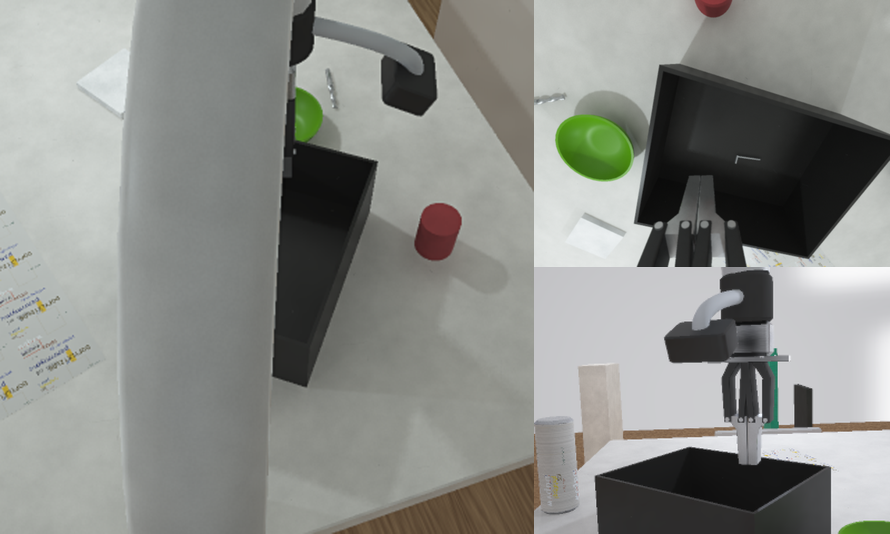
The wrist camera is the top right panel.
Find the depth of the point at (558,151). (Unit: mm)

About 213 millimeters from the camera.

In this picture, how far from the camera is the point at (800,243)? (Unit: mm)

It's 226 millimeters away.

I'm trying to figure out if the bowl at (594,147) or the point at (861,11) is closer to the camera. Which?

The point at (861,11) is the nearer one.

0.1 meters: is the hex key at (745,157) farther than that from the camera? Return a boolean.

true

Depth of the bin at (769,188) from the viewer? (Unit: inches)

Looks like 10.6 inches.

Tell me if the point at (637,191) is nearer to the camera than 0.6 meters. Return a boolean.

true

